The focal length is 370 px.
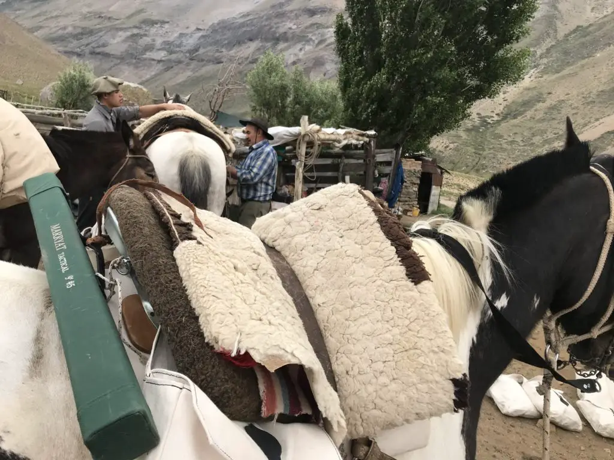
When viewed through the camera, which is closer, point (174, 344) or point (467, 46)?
point (174, 344)

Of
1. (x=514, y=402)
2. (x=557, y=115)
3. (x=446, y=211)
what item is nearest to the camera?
(x=514, y=402)

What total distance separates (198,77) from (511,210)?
6738 centimetres

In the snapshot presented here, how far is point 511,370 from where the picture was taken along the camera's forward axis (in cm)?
411

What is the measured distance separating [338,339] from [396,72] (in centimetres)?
1270

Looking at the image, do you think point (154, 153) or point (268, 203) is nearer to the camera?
point (154, 153)

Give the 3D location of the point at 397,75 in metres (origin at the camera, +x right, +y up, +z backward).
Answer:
(2.92, 5.00, -12.04)

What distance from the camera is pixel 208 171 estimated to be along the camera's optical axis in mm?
3977

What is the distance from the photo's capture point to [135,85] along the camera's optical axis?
80.6 feet

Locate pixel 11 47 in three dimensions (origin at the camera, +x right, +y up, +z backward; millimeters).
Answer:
(-34168, 21083, -42906)

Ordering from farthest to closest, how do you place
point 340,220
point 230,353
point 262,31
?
point 262,31 → point 340,220 → point 230,353

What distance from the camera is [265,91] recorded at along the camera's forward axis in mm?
21188

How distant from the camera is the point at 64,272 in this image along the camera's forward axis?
837 millimetres

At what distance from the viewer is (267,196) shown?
197 inches

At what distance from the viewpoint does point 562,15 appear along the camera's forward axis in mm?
62906

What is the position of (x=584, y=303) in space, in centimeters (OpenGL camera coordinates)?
(104, -28, -139)

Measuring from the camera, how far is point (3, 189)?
2.03 meters

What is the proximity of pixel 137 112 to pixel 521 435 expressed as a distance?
209 inches

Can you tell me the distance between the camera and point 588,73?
36.1 meters

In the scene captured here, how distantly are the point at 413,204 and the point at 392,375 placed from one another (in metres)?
11.2

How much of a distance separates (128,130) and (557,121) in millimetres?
36913

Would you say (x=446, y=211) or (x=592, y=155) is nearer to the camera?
(x=592, y=155)

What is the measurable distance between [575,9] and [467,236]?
8795 cm
